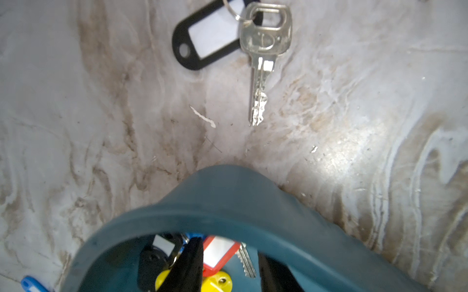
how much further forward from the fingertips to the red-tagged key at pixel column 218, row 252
1cm.
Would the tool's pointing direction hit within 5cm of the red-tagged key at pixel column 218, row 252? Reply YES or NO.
YES.
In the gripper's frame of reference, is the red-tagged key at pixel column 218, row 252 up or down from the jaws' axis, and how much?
2cm down.
